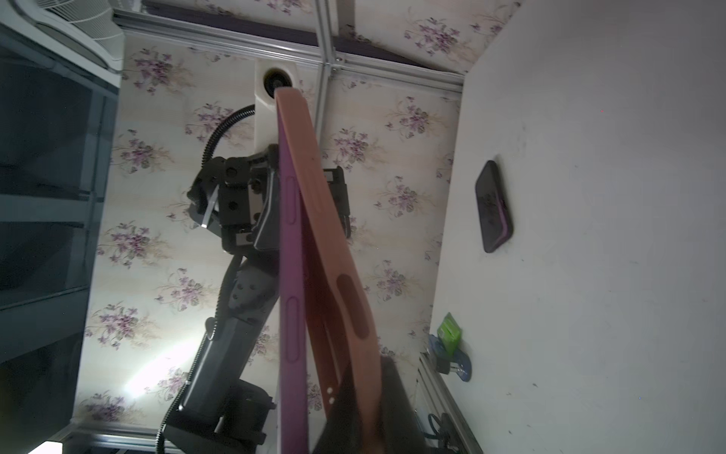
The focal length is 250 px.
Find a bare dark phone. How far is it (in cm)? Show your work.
Pixel: (495, 221)
Edge pixels: (487, 162), (499, 245)
Apparent span = sqrt((499 - 487)^2 + (245 - 162)^2) = 84 px
Real span: about 15.1 cm
Depth = focal length * real span / apparent span = 250 * 15.1 / 84 = 44.9 cm
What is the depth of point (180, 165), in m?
0.708
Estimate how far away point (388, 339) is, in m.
0.747
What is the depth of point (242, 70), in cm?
71.4
